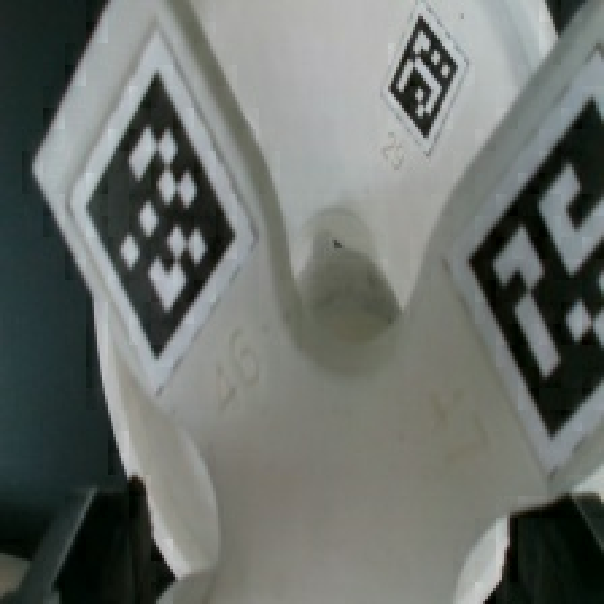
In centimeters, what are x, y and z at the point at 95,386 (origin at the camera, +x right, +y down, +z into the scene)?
(-10.0, 2.4, 20.3)

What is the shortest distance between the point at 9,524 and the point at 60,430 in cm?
4.3

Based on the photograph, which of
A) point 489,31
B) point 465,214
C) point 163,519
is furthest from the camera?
point 163,519

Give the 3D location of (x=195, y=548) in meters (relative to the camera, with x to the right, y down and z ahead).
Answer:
(-0.053, 0.067, 0.204)

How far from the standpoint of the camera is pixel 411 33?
17.4 cm

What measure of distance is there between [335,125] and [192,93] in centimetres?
12.0

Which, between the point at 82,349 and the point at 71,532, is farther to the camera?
the point at 82,349

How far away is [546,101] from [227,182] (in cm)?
4.5

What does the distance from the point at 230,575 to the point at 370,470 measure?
0.092 feet

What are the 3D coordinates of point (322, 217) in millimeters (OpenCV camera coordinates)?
(7, -20, 184)

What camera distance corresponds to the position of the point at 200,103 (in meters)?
0.066

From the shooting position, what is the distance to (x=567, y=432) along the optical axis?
6.1cm

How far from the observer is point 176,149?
6.7 centimetres

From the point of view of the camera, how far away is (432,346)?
0.209 feet

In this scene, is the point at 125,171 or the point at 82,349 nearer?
the point at 125,171

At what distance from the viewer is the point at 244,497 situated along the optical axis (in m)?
0.075

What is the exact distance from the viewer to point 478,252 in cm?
6.0

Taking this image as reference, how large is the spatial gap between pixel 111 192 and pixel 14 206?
0.526 ft

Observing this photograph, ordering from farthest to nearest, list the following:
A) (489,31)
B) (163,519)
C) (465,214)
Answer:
(163,519)
(489,31)
(465,214)

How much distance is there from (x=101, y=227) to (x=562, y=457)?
74mm

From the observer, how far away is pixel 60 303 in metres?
0.199

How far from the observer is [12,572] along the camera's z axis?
0.672ft
